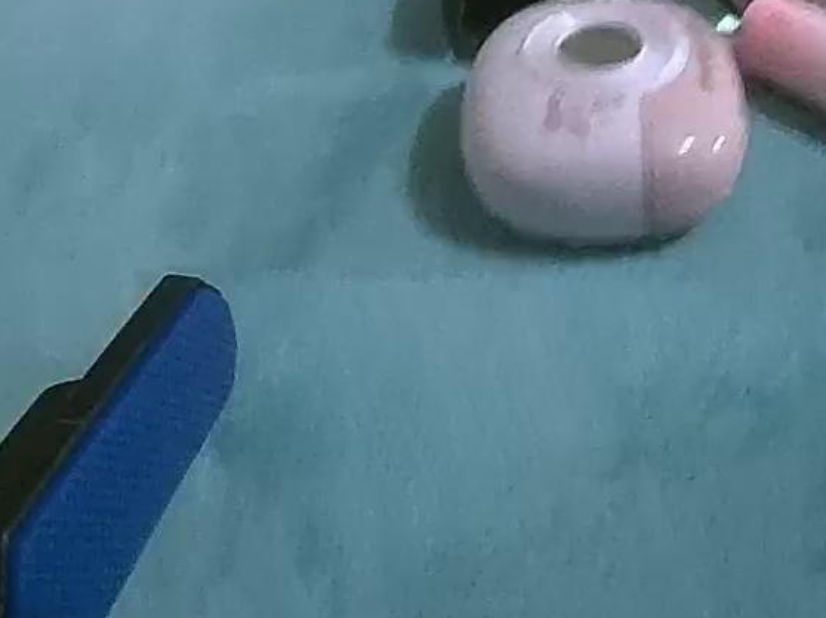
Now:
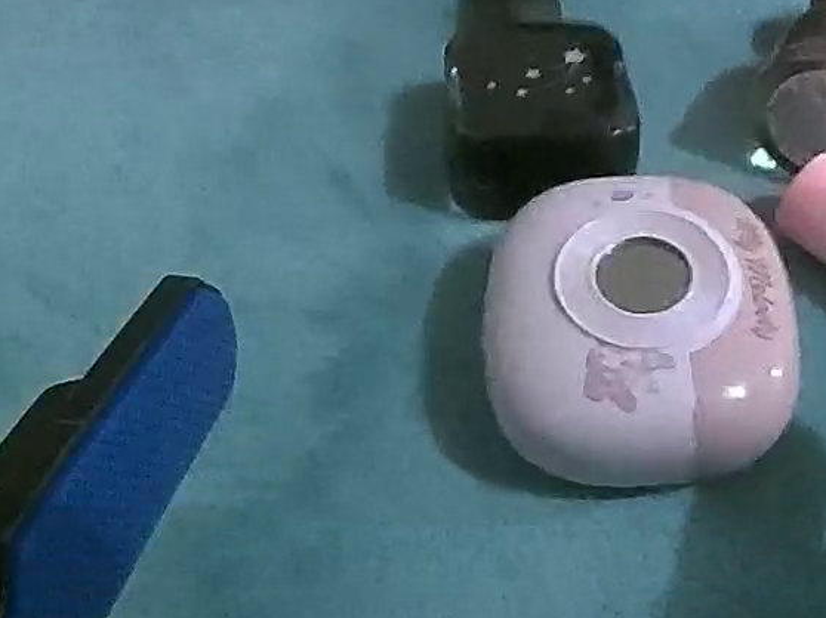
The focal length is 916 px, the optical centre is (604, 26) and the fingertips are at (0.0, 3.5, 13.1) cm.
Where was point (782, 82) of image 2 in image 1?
out of view
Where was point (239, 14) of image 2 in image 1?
out of view
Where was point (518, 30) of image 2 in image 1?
out of view
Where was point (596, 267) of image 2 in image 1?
[560, 41]
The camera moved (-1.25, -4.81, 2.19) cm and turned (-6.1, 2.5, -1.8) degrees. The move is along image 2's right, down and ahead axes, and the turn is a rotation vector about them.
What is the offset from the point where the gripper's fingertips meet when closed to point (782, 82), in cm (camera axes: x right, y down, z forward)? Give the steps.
In image 1: out of view, so can't triangulate
Estimated depth ≈ 16.7 cm
Right of the camera = (x − centre x) × depth ÷ focal length = (782 − 604) × 16.7 ÷ 916 = 3.2 cm
Down from the camera = (y − centre y) × depth ÷ focal length = (82 − 26) × 16.7 ÷ 916 = 1.0 cm
From the fingertips = (right, down, depth) − fingertips = (3.2, 1.0, 16.7) − (0.0, 3.5, 13.1) = (3.2, -2.5, 3.6) cm
Between the fingers? no
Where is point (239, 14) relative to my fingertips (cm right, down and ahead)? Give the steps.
In image 1: out of view, so can't triangulate
Estimated depth ≈ 20.5 cm
Right of the camera ≈ -8.7 cm
Down from the camera ≈ -0.3 cm
From the fingertips = (right, down, depth) − fingertips = (-8.7, -0.3, 20.5) − (0.0, 3.5, 13.1) = (-8.7, -3.8, 7.4) cm
Between the fingers? no
